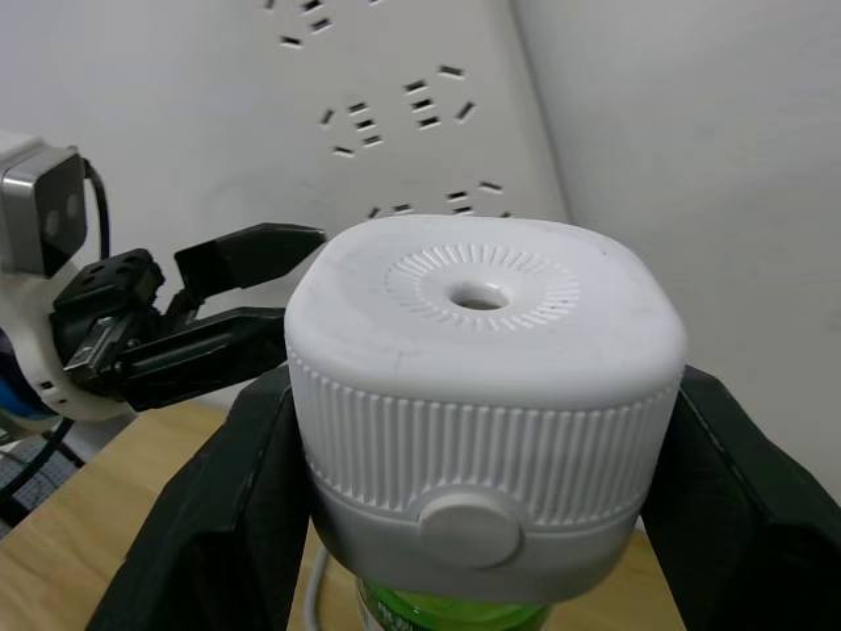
To land on the green liquid bottle, should the white rounded plastic heater move up or down on screen?
down
Do you think the white rounded plastic heater is narrow enough for the gripper fingers if they open to 2 cm? Reply YES or NO.
NO
